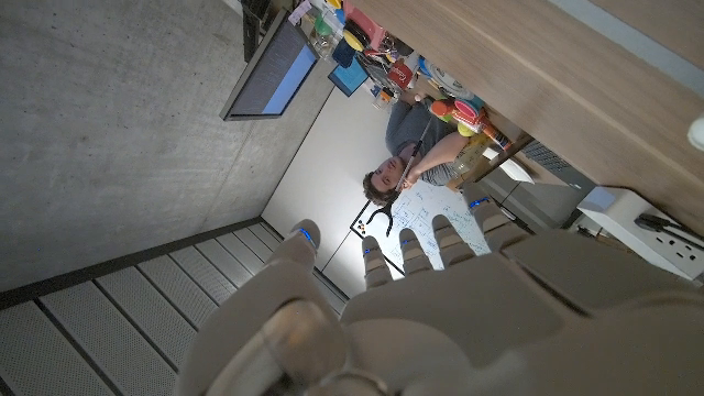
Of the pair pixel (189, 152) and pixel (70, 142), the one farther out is pixel (189, 152).
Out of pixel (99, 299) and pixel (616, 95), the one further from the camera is pixel (99, 299).
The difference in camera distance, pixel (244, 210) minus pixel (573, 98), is 2.09 meters.
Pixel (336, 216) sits 2.44 meters from the camera.
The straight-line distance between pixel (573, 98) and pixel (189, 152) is 1.63 meters.
